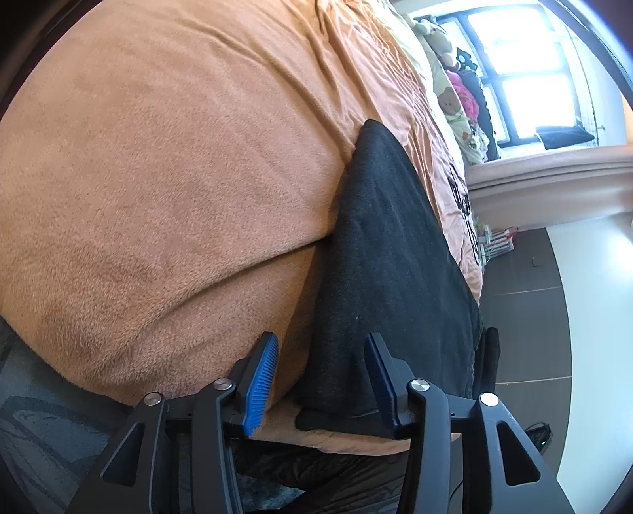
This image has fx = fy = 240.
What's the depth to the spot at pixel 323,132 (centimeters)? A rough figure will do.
18 cm
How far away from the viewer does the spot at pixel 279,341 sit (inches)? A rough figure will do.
5 in
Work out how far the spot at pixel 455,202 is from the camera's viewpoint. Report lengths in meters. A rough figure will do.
0.64 m
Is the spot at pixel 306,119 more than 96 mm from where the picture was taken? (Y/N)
Y
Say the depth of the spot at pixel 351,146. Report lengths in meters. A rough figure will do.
0.20 m
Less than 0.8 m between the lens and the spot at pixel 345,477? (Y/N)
Y
